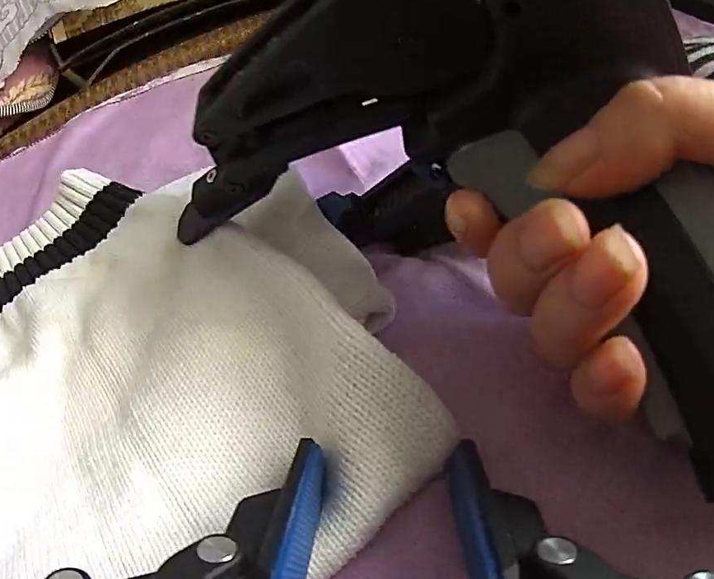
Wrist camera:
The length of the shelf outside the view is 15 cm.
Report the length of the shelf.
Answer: The shelf is 15 cm long.
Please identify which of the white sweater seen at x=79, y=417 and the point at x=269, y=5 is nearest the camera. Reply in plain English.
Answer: It looks like the white sweater seen at x=79, y=417 is nearer.
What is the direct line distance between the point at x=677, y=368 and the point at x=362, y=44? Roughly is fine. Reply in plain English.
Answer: Close to 93 mm.
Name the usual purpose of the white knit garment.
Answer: Keeping the wearer warm.
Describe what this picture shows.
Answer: A white knit garment with black-and-white ribbed trim lies on a purple cloth while a hand holds a black gripper device over it, with blue-tipped gripper jaws at the bottom edge.
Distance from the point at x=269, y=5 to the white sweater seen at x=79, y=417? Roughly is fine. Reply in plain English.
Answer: Best guess: 533 mm.
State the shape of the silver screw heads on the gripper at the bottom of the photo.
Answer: They are round.
